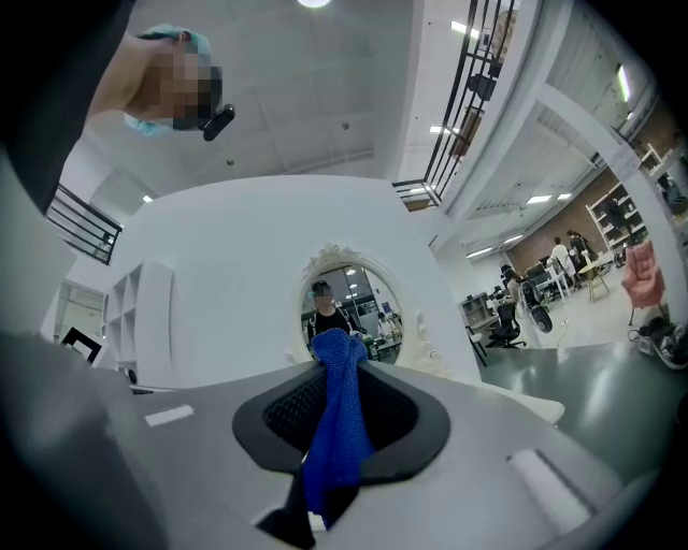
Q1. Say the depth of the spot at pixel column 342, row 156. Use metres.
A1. Approximately 3.989 metres

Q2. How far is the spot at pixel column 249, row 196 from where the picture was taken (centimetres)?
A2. Approximately 104.3 centimetres

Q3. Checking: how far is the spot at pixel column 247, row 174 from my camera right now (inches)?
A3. Approximately 142.3 inches

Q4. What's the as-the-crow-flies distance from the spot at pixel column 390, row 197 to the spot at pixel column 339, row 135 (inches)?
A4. Approximately 160.0 inches

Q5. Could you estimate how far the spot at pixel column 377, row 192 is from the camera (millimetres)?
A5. Approximately 956 millimetres

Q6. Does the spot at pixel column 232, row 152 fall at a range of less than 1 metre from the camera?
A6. No

